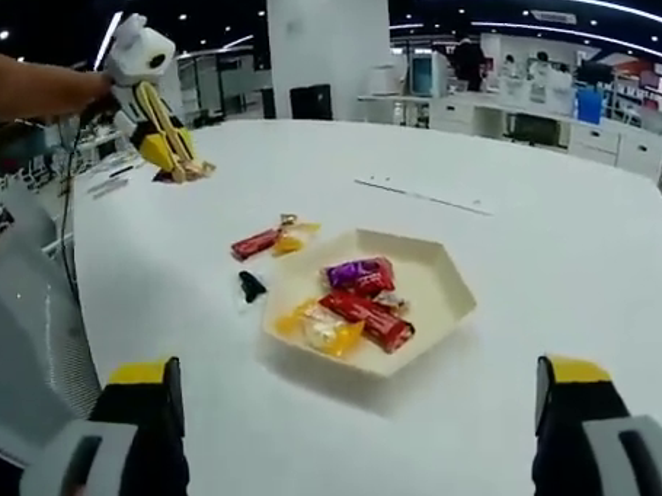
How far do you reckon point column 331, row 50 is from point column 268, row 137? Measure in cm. Around 200.1 cm
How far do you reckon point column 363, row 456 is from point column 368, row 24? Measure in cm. Around 365.4 cm
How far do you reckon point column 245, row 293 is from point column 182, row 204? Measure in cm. Around 40.0 cm
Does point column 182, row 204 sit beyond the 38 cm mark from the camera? Yes
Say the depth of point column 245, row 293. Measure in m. Around 0.358 m
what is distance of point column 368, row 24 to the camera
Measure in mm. Around 2708 mm
